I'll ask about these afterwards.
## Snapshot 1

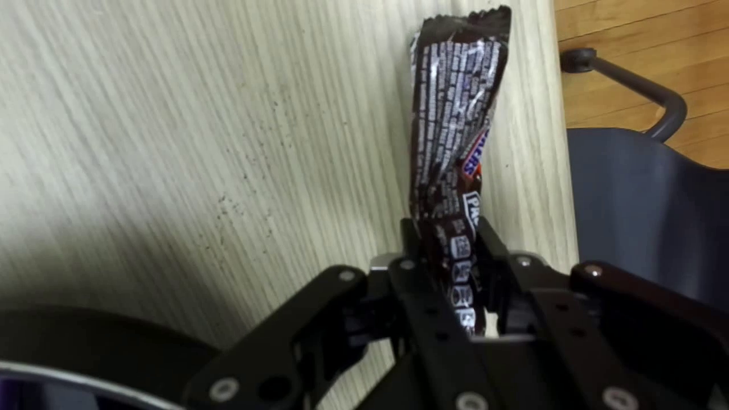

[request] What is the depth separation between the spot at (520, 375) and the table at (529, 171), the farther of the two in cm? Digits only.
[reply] 10.2
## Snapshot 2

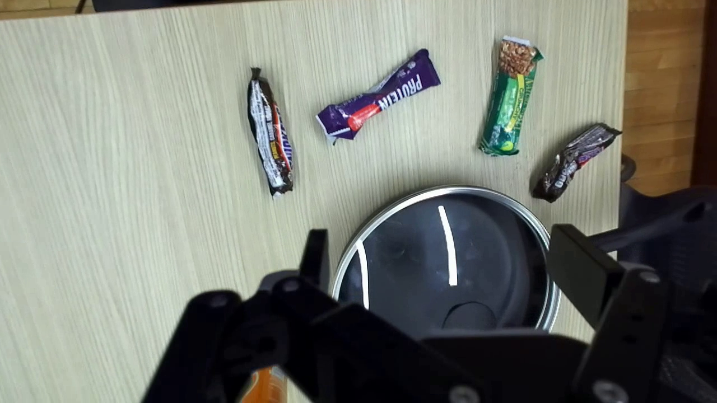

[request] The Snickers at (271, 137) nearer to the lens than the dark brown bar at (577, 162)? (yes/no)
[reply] Yes.
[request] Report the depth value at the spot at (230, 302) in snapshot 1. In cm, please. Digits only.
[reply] 19.1
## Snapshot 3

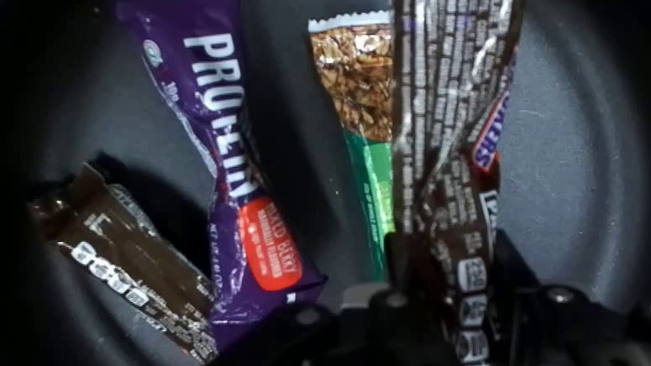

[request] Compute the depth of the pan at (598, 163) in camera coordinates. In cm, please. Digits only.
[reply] 24.2
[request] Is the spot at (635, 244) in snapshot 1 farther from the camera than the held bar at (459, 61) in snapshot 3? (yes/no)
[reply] Yes.
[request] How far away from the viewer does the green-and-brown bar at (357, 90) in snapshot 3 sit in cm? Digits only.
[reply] 22.2
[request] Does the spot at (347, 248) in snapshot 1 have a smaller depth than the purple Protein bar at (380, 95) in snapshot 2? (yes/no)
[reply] Yes.
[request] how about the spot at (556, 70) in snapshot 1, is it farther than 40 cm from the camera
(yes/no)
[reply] No.
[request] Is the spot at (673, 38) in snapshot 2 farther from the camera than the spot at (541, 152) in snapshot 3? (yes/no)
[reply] Yes.
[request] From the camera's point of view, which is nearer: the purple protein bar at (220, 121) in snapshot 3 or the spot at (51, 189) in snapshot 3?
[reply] purple protein bar at (220, 121) in snapshot 3
